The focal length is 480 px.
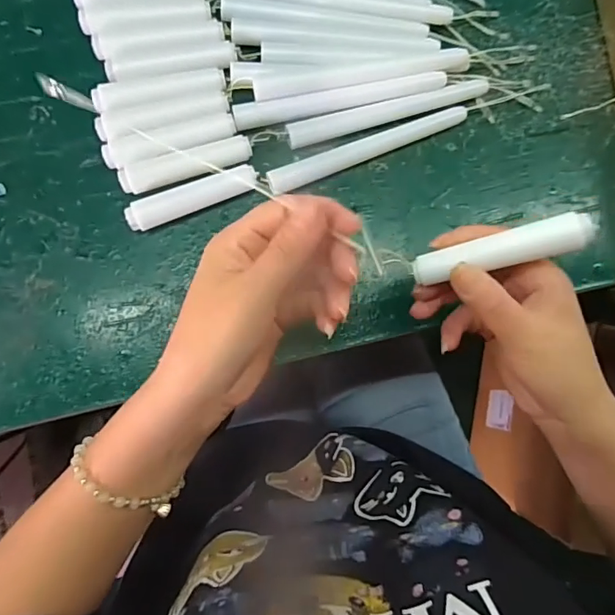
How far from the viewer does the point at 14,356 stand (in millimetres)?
322

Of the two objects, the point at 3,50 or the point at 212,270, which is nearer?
the point at 212,270

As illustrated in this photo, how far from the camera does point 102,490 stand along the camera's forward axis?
252 millimetres

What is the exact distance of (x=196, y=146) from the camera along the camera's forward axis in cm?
32.9

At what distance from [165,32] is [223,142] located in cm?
8.9

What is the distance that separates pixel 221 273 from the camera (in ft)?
0.752

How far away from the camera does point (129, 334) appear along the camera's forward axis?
0.326 m

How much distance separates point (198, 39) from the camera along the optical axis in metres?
0.336

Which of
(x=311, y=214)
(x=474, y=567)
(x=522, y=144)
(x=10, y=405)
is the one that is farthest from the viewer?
(x=522, y=144)

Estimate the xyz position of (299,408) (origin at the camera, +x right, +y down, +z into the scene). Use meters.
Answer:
(-0.009, 0.119, 0.578)

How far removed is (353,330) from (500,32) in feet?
0.828

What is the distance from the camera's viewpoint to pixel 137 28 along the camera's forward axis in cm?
33.0

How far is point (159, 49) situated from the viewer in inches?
13.06

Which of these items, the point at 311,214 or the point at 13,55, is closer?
the point at 311,214

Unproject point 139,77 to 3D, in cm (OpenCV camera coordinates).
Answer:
(-11.5, -15.7, 32.8)

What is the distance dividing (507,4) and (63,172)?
351mm

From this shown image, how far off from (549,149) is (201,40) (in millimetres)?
263

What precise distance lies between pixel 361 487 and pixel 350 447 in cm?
5.1

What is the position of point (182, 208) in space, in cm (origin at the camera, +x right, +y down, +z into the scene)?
(-8.4, -6.7, 32.3)

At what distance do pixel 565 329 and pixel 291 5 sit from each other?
0.285m

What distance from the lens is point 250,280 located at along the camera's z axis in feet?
0.731

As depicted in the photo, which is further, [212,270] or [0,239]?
[0,239]

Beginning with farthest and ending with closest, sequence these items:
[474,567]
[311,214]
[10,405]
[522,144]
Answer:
[522,144] → [10,405] → [474,567] → [311,214]
